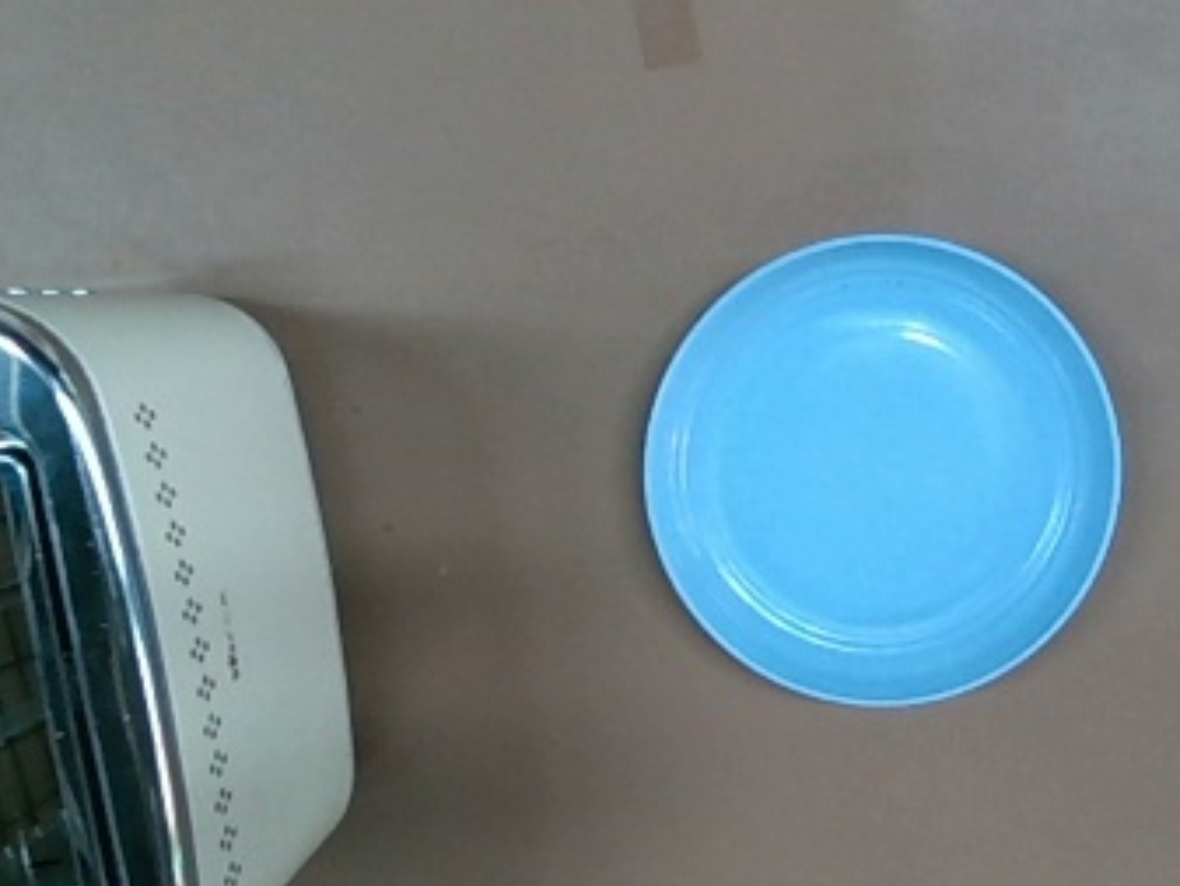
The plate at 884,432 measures 0.199 meters across.
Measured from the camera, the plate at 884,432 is 0.580 meters away.
